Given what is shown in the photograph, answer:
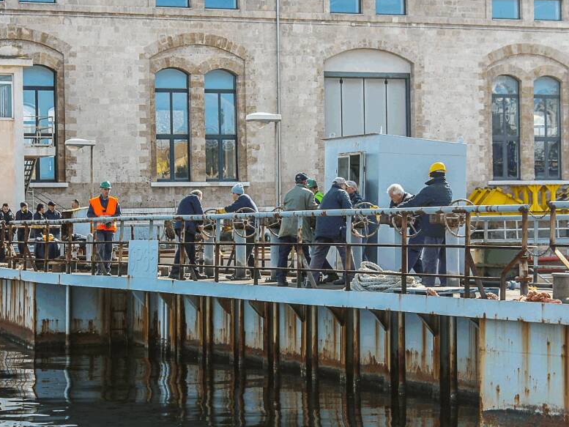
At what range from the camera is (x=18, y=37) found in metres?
34.8

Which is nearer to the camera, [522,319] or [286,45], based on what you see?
[522,319]

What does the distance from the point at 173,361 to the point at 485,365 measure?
8.37 meters

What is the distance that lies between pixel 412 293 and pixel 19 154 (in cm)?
2157

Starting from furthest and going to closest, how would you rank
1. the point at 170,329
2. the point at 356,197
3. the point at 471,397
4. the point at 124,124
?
the point at 124,124, the point at 170,329, the point at 356,197, the point at 471,397

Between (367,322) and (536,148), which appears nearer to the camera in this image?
(367,322)

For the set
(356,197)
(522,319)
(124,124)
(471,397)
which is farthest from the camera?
(124,124)

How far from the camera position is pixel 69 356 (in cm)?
2053

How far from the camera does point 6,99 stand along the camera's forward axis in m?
32.6

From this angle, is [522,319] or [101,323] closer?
[522,319]

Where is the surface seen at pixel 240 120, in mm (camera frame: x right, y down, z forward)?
(-1488, -3149, 37279)

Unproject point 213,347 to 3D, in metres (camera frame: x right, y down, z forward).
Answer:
(-1.18, 2.23, 18.30)

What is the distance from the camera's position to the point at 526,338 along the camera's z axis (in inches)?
455

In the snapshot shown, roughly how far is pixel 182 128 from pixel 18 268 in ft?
51.7

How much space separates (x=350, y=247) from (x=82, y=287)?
8.82m

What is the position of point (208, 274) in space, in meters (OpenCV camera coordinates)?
(-1.22, 0.97, 17.63)

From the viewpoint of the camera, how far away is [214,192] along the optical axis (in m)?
36.9

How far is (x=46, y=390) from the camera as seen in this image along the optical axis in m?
17.3

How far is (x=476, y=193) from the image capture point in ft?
122

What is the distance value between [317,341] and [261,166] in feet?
71.3

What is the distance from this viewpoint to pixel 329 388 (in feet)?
50.8

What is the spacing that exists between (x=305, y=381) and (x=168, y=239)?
3668mm

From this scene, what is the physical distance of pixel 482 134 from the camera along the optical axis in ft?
128
